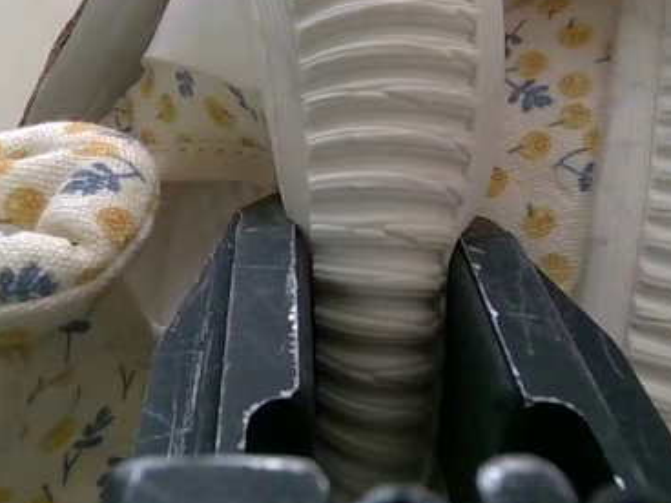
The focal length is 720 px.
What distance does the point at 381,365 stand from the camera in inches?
3.00

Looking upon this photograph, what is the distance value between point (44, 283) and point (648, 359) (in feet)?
0.230

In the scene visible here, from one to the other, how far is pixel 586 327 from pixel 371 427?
0.080ft

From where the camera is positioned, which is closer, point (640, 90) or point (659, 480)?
point (659, 480)

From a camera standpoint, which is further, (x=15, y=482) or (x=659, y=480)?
(x=15, y=482)

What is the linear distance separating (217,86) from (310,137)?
29 millimetres

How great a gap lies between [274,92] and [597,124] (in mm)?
48

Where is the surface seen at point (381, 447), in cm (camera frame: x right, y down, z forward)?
(0.5, 2.0, 7.9)

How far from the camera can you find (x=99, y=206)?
0.257 ft

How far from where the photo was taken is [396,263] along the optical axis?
74mm

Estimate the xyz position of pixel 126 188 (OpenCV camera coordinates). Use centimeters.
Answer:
(-2.3, -0.7, 8.1)

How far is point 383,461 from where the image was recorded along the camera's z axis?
79 mm

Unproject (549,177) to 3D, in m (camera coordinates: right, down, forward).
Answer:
(0.029, -0.010, 0.101)

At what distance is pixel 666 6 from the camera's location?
10.4 centimetres

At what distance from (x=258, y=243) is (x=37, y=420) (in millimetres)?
45

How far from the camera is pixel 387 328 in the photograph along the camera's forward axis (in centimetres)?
7.5

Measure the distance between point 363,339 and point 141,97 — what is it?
0.221 ft

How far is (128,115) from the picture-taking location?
12.5cm

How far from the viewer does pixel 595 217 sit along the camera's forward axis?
0.097 metres

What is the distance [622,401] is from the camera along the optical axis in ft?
0.210
